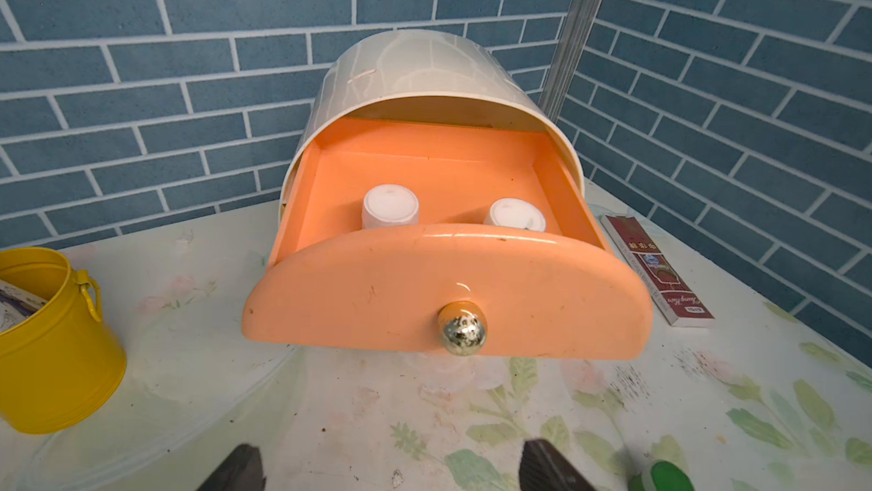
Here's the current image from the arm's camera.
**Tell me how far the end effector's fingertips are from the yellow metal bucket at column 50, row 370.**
Around 0.322 m.

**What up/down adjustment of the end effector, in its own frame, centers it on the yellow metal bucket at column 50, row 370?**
Down by 0.122 m.

